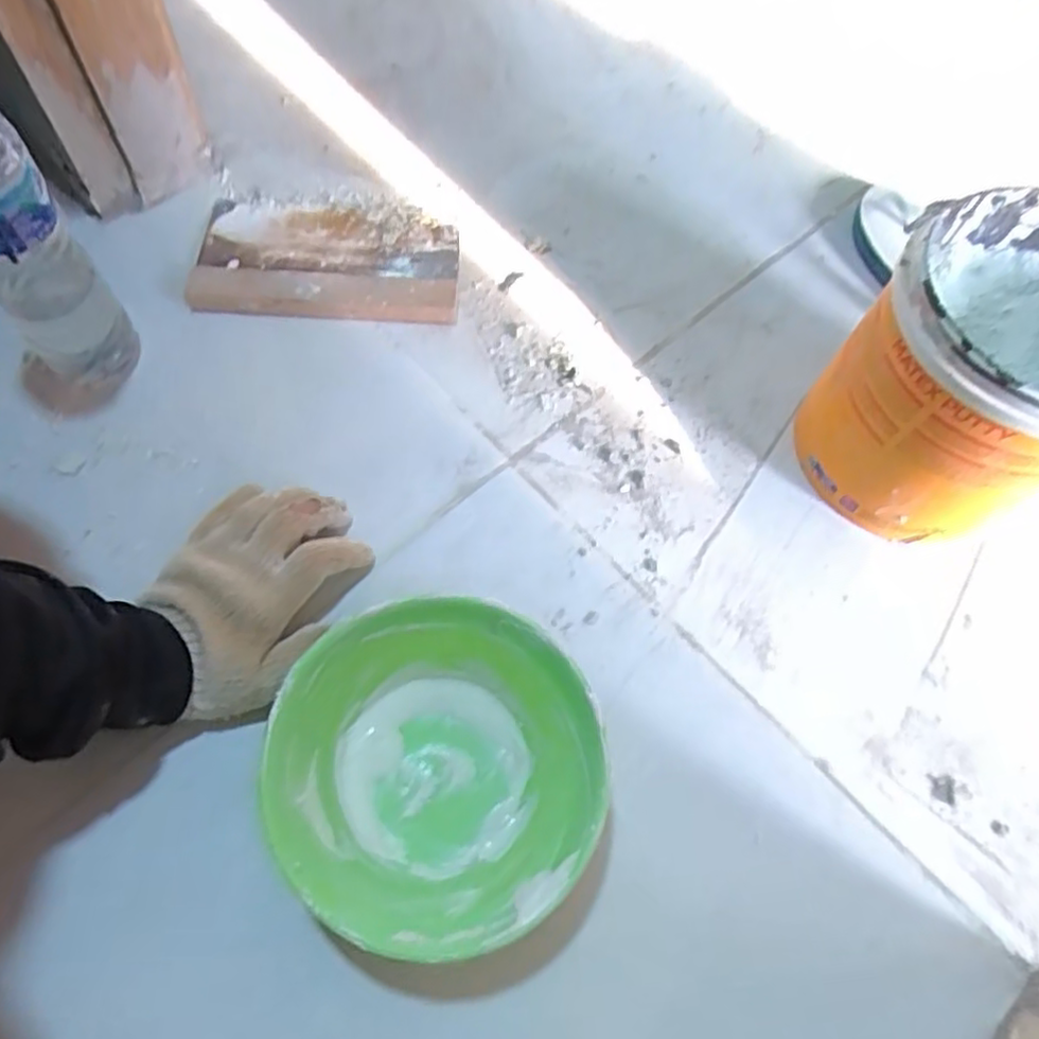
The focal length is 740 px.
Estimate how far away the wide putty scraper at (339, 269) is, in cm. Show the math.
Opposite edges: (199, 252), (460, 265)
Physical size: about 20.6 cm
Size in the image = sqrt((460 - 199)^2 + (265 - 252)^2) = 261 px
Distance = focal length * physical size / size in the image = 740 * 20.6 / 261 = 58.4 cm
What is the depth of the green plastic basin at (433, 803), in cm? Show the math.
Opposite edges: (433, 597), (433, 964)
Physical size: about 19.6 cm
Size in the image = 964 - 597 = 367 px
Distance = focal length * physical size / size in the image = 740 * 19.6 / 367 = 39.5 cm
